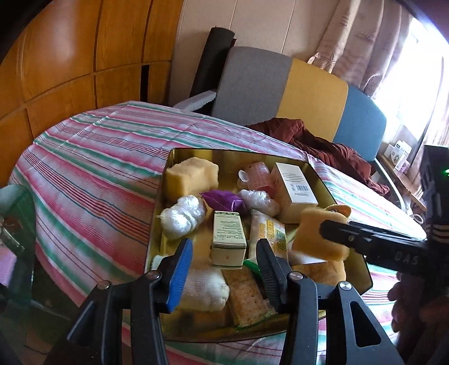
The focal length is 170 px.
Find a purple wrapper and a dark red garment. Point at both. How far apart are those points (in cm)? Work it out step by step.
Purple wrapper: at (225, 200), depth ≈ 23.1 cm
Dark red garment: at (292, 132), depth ≈ 57.4 cm
Gap in the image plane ≈ 35.1 cm
Depth gap = 57.4 - 23.1 = 34.3 cm
Total distance = sqrt(gap in the image plane^2 + depth gap^2) = sqrt(35.1^2 + 34.3^2) = 49.1 cm
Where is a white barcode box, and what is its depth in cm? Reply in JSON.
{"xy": [293, 195], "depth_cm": 24.2}
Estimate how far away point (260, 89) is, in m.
0.832
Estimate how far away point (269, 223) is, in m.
0.221
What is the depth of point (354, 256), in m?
0.193
